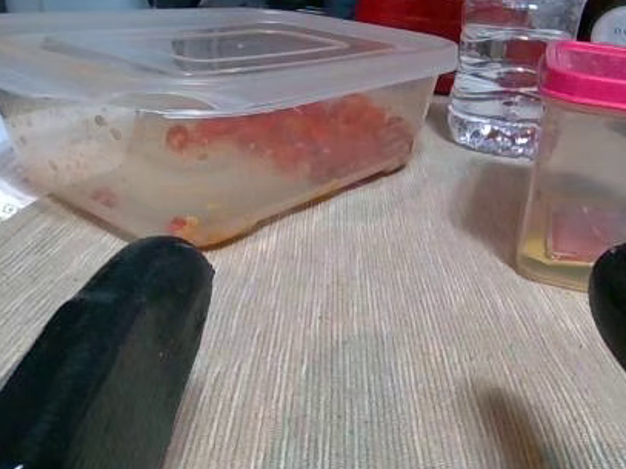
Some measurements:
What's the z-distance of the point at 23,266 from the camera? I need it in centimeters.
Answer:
18.8 centimeters
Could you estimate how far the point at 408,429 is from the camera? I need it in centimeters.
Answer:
13.9 centimeters
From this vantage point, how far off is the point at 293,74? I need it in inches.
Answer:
7.4 inches
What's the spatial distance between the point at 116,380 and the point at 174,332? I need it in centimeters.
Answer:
1.8 centimeters
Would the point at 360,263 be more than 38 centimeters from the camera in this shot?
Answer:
no
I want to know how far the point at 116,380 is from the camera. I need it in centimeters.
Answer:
6.8 centimeters
